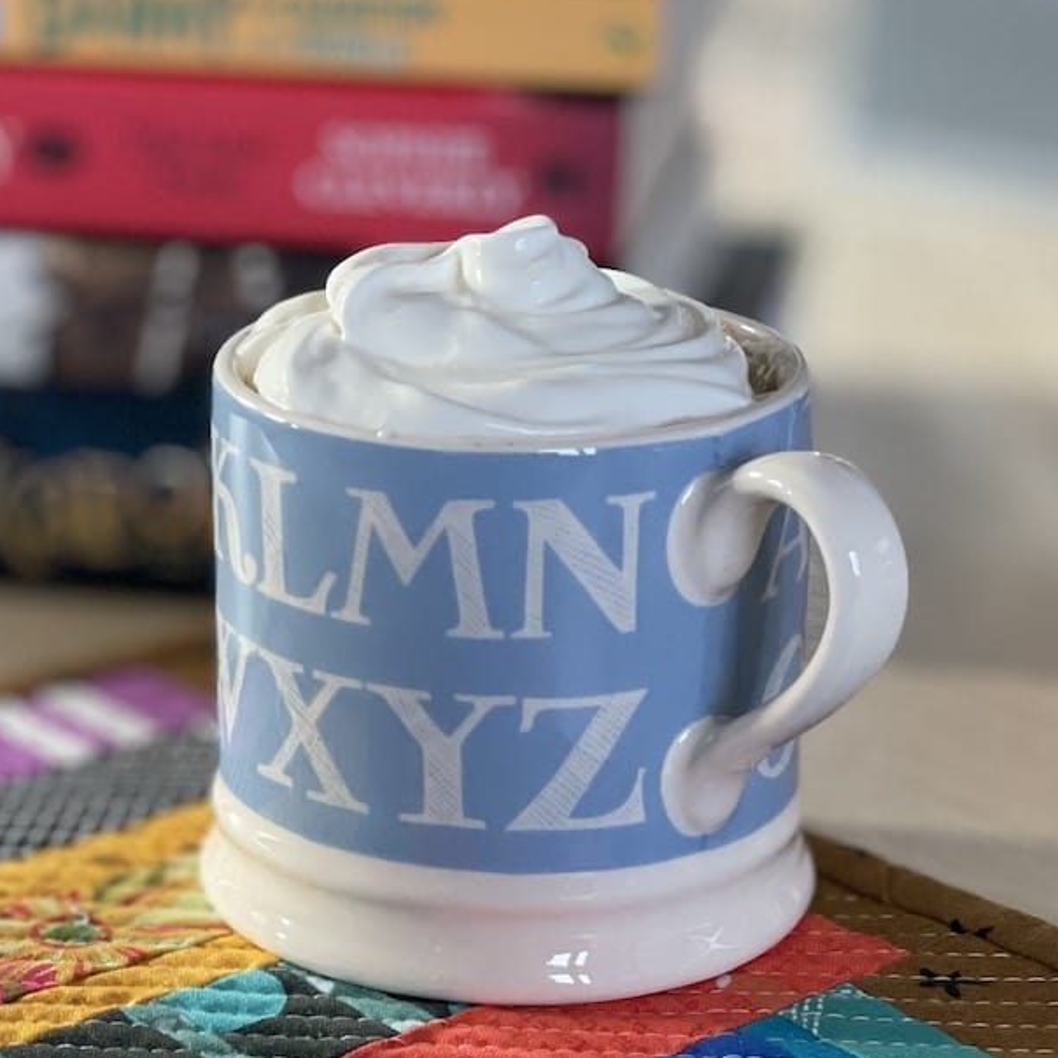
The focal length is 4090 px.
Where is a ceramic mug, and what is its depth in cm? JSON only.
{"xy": [531, 689], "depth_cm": 55.0}
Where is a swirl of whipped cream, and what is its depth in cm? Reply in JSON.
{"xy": [493, 345], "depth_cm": 55.1}
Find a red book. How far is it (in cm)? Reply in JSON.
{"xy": [23, 146], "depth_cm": 71.7}
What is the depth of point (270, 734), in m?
0.573
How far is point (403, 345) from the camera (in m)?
0.555
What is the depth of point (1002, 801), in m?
0.650
